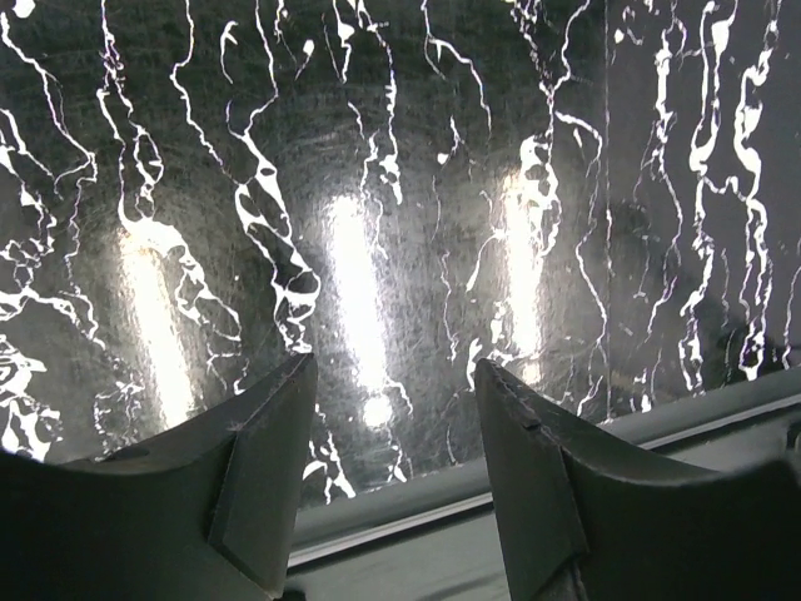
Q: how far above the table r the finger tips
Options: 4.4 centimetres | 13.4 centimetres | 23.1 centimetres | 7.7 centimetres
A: 13.4 centimetres
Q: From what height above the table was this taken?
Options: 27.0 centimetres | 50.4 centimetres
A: 27.0 centimetres
